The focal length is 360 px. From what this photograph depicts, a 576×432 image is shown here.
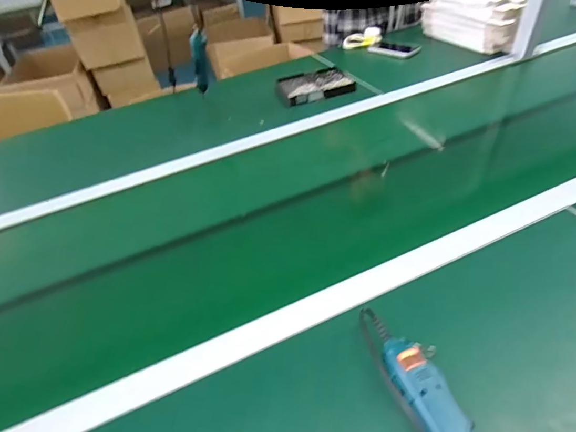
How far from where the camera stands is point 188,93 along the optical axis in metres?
0.983

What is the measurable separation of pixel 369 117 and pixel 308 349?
103.9 cm

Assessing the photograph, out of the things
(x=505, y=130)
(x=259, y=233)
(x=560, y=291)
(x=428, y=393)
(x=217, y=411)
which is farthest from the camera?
(x=505, y=130)

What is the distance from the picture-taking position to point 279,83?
3.141ft

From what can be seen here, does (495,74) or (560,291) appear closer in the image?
(560,291)

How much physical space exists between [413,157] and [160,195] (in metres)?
0.845

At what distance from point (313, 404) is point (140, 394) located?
20.4cm

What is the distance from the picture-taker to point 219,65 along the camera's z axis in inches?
80.21

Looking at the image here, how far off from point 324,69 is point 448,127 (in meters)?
0.485

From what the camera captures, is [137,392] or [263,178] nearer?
[137,392]

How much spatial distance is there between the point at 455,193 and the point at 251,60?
4.633 feet

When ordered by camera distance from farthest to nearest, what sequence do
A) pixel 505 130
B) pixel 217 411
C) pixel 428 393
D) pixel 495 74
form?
1. pixel 505 130
2. pixel 495 74
3. pixel 217 411
4. pixel 428 393

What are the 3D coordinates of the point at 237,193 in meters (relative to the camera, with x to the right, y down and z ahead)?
(-0.166, -0.076, 1.191)

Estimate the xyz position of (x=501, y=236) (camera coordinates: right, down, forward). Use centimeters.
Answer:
(31.0, 3.0, 52.3)

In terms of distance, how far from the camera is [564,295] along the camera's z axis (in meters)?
0.459

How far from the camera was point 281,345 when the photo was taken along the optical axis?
1.419 feet

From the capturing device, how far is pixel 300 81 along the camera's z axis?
975 millimetres

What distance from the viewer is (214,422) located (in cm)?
38.9

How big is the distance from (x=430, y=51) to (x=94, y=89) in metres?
2.092

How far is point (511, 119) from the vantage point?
1085 mm

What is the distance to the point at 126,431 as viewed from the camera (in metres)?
0.376

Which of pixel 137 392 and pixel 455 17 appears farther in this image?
pixel 455 17

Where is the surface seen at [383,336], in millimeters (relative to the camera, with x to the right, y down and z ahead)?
(110, 139, 415)
